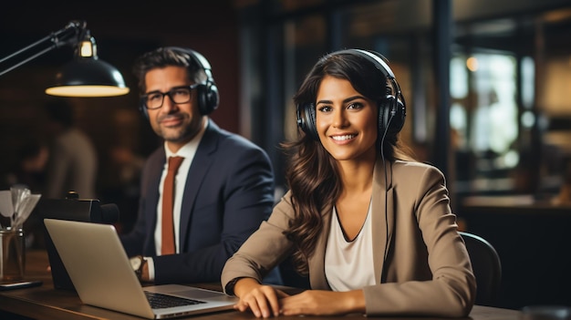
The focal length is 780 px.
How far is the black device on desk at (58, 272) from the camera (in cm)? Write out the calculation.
Opposite edges: (74, 191), (74, 291)
Real size ≈ 29.1 cm
Size in the image = 291 - 191 = 100 px
Depth = focal length * real size / size in the image = 780 * 29.1 / 100 = 227.0 cm
